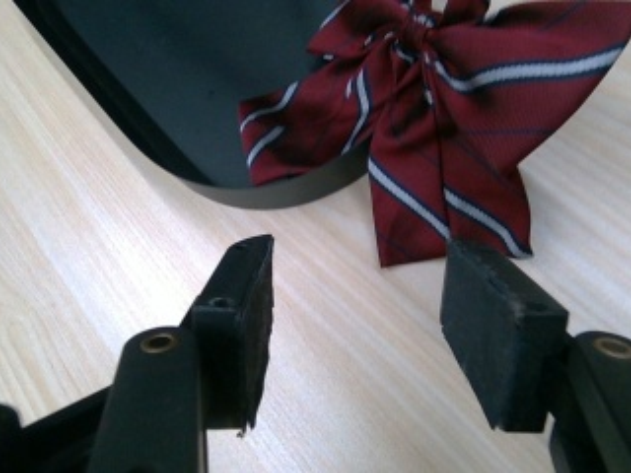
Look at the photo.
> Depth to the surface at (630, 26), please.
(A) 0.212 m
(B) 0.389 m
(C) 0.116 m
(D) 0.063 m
C
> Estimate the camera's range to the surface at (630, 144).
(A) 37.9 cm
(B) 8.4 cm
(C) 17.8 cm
C
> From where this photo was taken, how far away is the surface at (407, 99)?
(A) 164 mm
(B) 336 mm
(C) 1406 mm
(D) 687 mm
A
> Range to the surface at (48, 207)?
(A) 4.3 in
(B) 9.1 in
B
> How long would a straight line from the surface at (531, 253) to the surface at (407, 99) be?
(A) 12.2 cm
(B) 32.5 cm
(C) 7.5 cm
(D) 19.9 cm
C
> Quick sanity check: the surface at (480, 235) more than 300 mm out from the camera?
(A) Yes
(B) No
B
